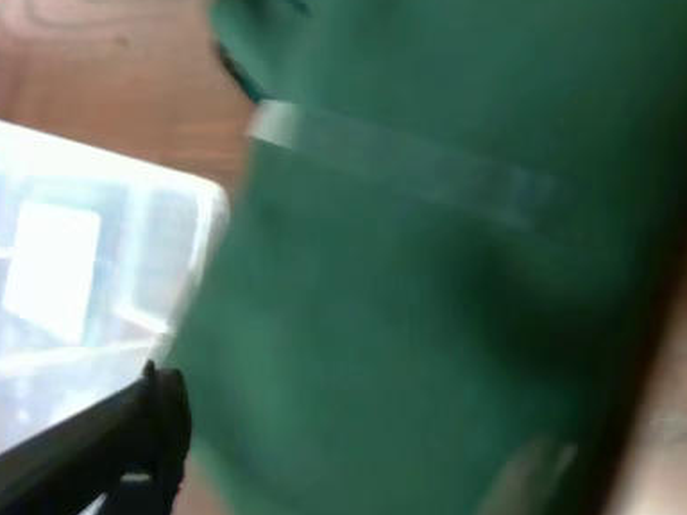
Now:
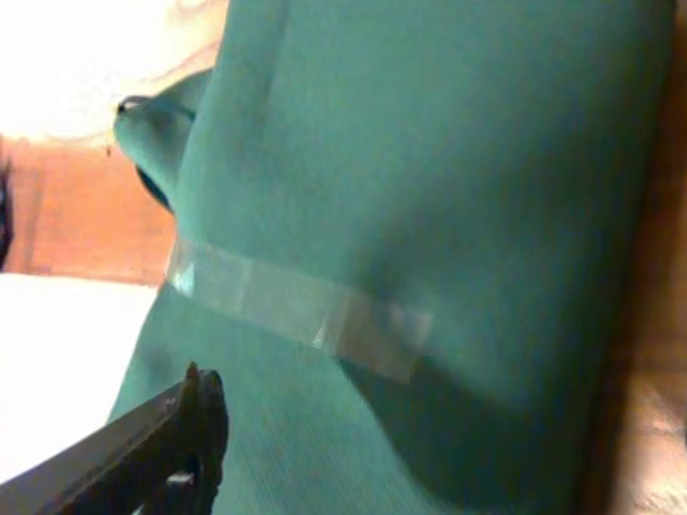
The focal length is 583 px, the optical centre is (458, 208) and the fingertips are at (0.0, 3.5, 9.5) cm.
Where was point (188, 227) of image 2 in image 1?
[305, 98]
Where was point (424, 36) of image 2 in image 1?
out of view
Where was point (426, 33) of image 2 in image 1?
out of view
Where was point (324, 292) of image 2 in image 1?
[448, 160]
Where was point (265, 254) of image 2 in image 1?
[388, 125]
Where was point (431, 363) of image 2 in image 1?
[543, 221]
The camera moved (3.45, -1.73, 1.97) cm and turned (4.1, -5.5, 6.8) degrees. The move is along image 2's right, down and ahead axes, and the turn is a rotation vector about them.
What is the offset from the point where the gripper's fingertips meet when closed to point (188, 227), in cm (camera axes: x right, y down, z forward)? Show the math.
In image 1: (305, 98)
Lens distortion: small
Corrected for the turn = (305, 98) rotated by (-4.1, 5.5, -6.8) degrees = (356, 157)
Parallax in x = 356 - 188 = 168 px
Pixels from centre = 356 - 458 = -102 px
Depth = (focal length * move right - pixels from centre * move ahead) / parallax = (583 * 3.45 - (-102) * 1.97) / 168 = (2011.35 - (-200.94)) / 168 = 2212.29 / 168 = 13.2 cm
Right of the camera = (x - centre x) * depth / focal length = (188 - 458) * 13.2 / 583 = -6.1 cm
Down from the camera = (y - centre y) * depth / focal length = (227 - 208) * 13.2 / 583 = 0.4 cm
From the fingertips = (right, down, depth) - fingertips = (-6.1, 0.4, 13.2) - (0.0, 3.5, 9.5) = (-6.1, -3.1, 3.7) cm
If I closed now, would that point be between the fingertips? no
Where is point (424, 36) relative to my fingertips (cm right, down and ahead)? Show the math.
In image 1: out of view, so can't triangulate
Estimated depth ≈ 10.7 cm
Right of the camera = (x - centre x) * depth / focal length = (424 - 458) * 10.7 / 583 = -0.6 cm
Down from the camera = (y - centre y) * depth / focal length = (36 - 208) * 10.7 / 583 = -3.2 cm
From the fingertips = (right, down, depth) - fingertips = (-0.6, -3.2, 10.7) - (0.0, 3.5, 9.5) = (-0.6, -6.7, 1.2) cm
If I closed now, would that point be between the fingertips? no
